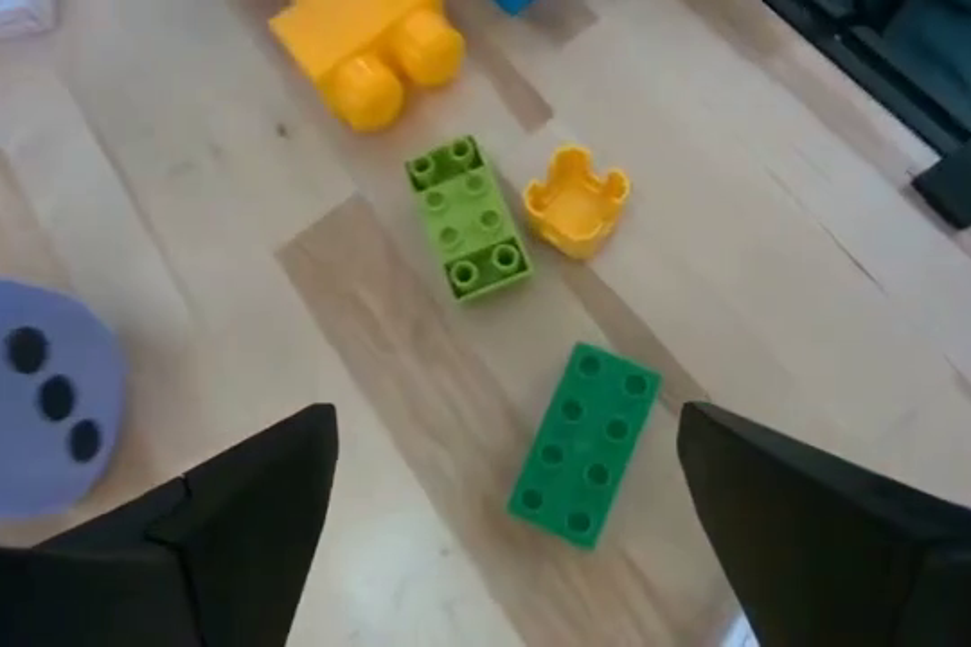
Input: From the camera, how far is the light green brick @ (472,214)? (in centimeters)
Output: ~21.9 centimeters
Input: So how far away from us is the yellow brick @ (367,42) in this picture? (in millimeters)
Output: ~234 millimeters
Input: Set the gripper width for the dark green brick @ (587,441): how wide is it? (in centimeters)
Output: ~3.1 centimeters
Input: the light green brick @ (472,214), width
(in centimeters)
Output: ~3.2 centimeters
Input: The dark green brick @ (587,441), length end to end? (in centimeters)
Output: ~6.2 centimeters
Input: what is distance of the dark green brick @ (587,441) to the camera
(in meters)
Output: ~0.194 meters
